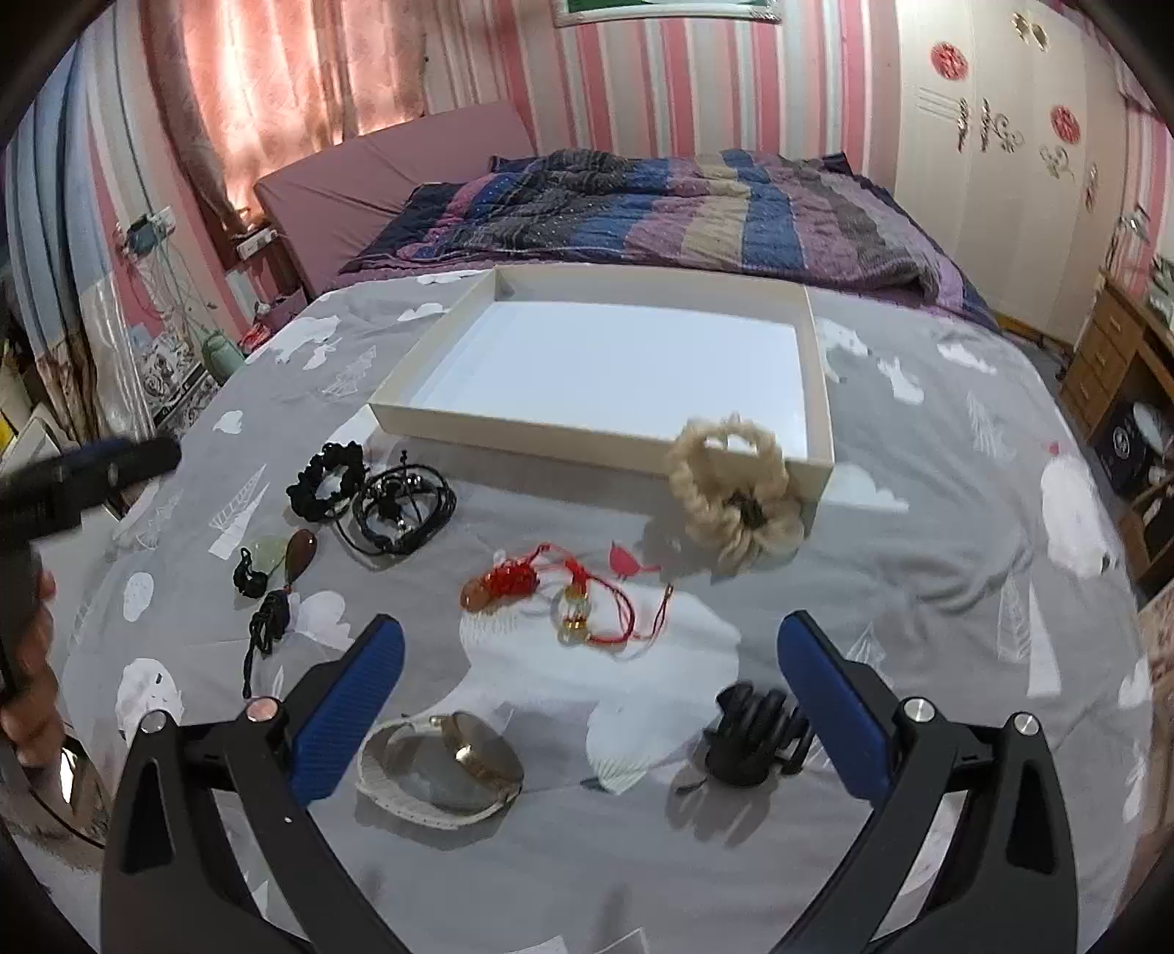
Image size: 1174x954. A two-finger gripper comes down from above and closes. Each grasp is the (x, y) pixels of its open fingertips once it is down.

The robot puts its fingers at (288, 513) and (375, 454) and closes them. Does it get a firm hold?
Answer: Yes

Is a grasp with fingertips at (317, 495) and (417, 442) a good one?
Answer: No

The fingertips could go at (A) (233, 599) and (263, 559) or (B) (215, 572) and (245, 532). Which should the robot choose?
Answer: A

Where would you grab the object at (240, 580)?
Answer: [[231, 597], [264, 556]]

